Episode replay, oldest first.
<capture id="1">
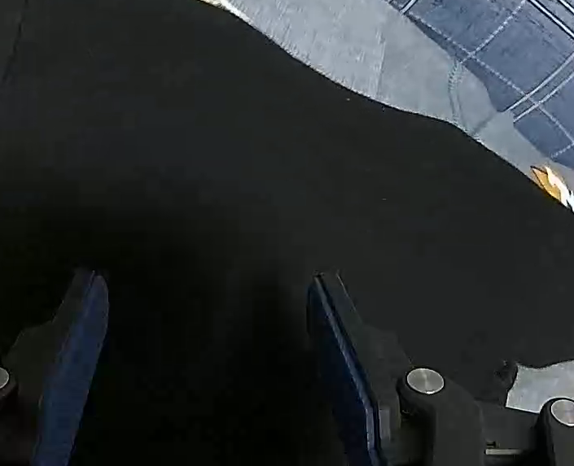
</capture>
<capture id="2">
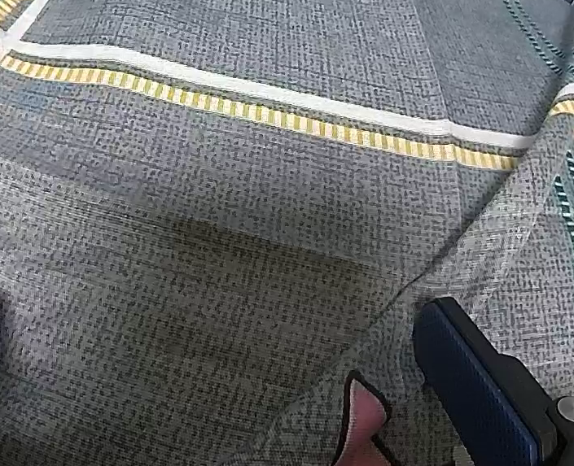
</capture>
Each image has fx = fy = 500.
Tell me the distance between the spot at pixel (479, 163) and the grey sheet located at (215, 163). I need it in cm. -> 8cm
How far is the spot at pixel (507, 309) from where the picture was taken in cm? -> 12cm
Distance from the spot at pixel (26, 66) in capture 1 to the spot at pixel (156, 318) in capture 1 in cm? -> 8cm
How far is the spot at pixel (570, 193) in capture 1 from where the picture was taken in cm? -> 40cm
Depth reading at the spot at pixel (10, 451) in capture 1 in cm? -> 6cm
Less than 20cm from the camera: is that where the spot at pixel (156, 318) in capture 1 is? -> yes
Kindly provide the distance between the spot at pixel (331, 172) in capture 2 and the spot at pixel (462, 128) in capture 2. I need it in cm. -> 5cm
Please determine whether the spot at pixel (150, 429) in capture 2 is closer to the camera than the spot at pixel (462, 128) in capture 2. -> yes
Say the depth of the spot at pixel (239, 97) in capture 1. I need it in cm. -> 16cm
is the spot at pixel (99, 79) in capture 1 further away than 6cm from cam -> yes
